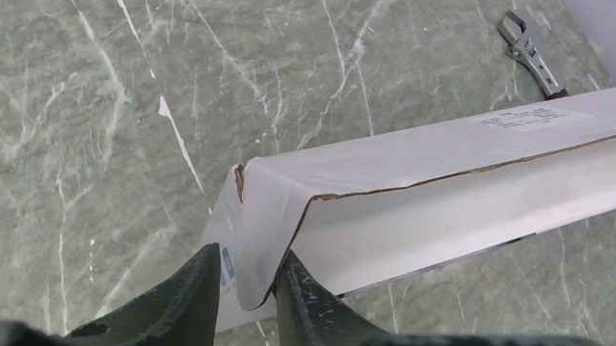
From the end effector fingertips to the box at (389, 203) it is 6.2 centimetres.
